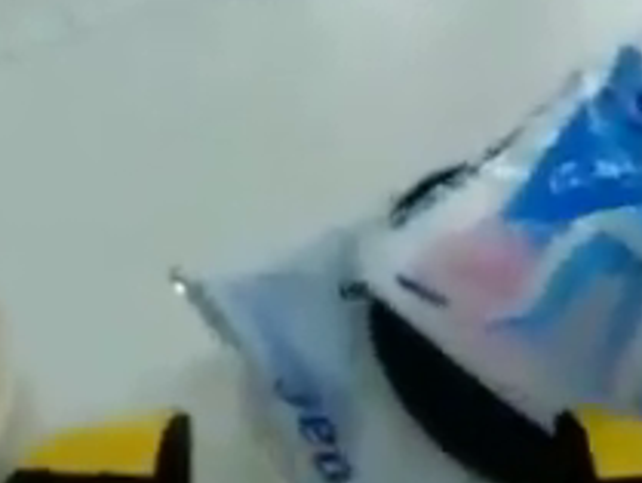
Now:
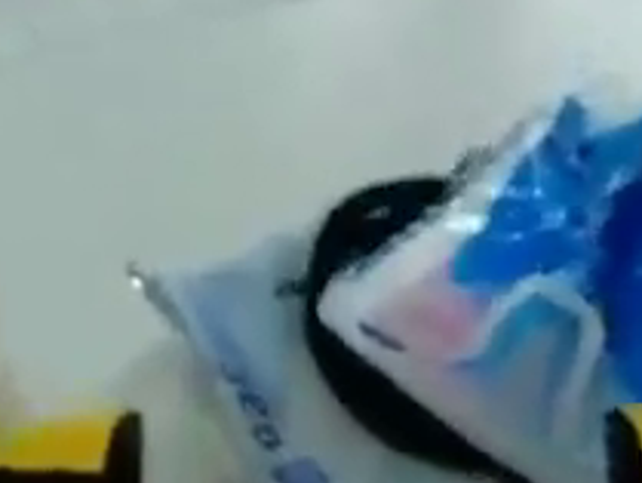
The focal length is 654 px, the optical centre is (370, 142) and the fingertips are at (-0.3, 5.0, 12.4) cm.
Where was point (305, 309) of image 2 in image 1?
[371, 313]
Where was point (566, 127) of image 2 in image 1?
[623, 77]
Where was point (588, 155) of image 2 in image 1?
out of view
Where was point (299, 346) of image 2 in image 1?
[366, 354]
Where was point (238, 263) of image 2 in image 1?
[293, 262]
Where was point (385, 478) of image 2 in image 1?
out of view
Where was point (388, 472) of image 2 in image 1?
out of view
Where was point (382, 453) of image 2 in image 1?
[464, 480]
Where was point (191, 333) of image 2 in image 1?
[244, 344]
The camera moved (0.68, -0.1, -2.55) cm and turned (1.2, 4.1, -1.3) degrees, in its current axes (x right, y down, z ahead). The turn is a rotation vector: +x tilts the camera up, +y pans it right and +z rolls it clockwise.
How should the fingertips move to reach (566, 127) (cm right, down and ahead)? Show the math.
Same point in image 1: (623, 77)
Lens distortion: too large to triangulate
Depth by eye ≈ 20.8 cm
Right of the camera ≈ 6.5 cm
Down from the camera ≈ -0.5 cm
Offset = (right, down, depth) - fingertips = (6.5, -0.5, 20.8) - (-0.3, 5.0, 12.4) = (6.8, -5.5, 8.4) cm
Between the fingers? no
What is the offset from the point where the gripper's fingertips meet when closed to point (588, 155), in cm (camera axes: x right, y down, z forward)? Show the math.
Same point in image 1: out of view, so can't triangulate
Depth by eye ≈ 20.0 cm
Right of the camera ≈ 6.9 cm
Down from the camera ≈ 0.4 cm
Offset = (right, down, depth) - fingertips = (6.9, 0.4, 20.0) - (-0.3, 5.0, 12.4) = (7.2, -4.6, 7.6) cm
Between the fingers? no
